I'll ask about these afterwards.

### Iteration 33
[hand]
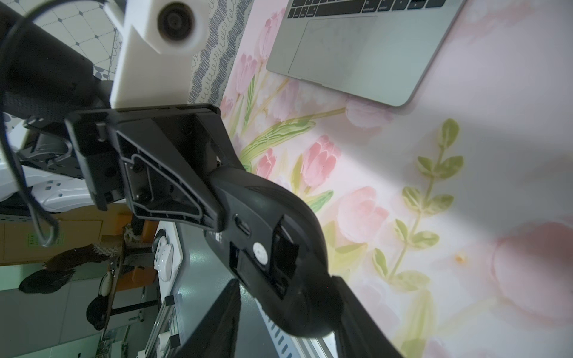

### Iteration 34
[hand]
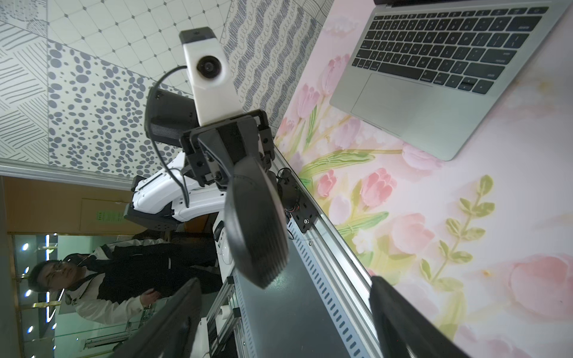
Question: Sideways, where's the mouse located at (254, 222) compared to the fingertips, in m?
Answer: Approximately 0.016 metres left.

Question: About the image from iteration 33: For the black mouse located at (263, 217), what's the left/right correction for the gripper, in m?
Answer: Something like 0.010 metres left.

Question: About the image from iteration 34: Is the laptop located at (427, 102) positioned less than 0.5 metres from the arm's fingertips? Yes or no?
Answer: yes

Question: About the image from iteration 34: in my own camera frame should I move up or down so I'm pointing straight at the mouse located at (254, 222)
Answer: Move the hand up.

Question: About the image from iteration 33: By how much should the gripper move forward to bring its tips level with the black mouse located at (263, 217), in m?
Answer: I'd say 0.010 metres.

